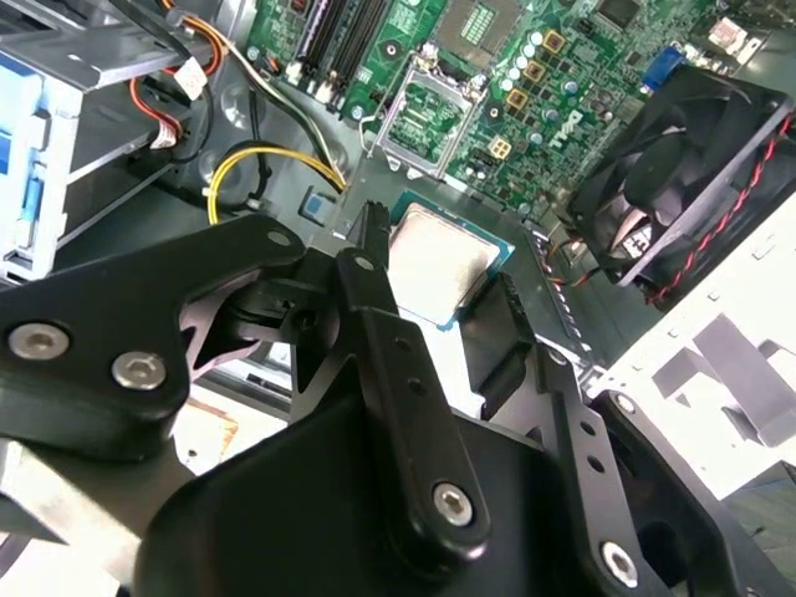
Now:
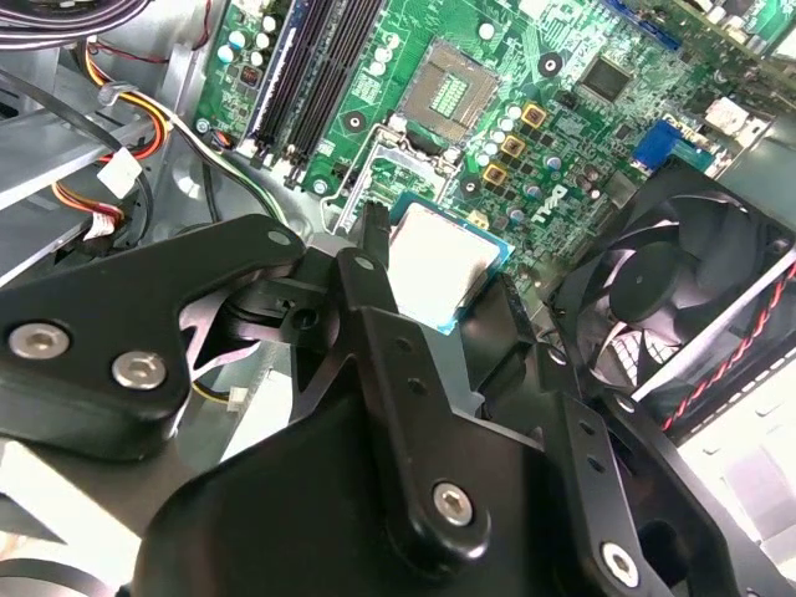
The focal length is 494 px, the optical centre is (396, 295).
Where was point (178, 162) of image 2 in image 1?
[227, 90]
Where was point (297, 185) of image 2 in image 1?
[337, 112]
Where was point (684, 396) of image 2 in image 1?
[690, 251]
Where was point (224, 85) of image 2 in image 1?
[274, 15]
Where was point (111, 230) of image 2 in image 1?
[173, 143]
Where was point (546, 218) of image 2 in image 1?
[563, 143]
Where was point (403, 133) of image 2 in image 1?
[435, 60]
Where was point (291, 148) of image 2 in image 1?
[333, 74]
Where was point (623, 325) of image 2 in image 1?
[636, 212]
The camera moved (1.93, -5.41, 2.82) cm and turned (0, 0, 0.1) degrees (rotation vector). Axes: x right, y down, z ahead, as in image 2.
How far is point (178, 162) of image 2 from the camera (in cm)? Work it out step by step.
In image 1: (227, 90)
Lens distortion: small
With the camera's turn undone = (227, 90) rotated by (0, 0, -0.1) degrees = (227, 90)
Shift in y = 90 - 162 = -72 px
Pixels from centre = 90 - 295 = -205 px
Depth = (focal length * move down - pixels from centre * move ahead) / shift = (494 * (-5.41) - (-205) * 2.82) / (-72) = (-2672.54 - (-578.1)) / (-72) = -2094.44 / (-72) = 29.1 cm
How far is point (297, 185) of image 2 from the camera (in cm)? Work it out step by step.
In image 1: (337, 112)
Lens distortion: small
With the camera's turn undone = (337, 112) rotated by (0, 0, -0.1) degrees = (337, 112)
Shift in y = 112 - 185 = -73 px
Pixels from centre = 112 - 295 = -183 px
Depth = (focal length * move down - pixels from centre * move ahead) / shift = (494 * (-5.41) - (-183) * 2.82) / (-73) = (-2672.54 - (-516.06)) / (-73) = -2156.48 / (-73) = 29.5 cm
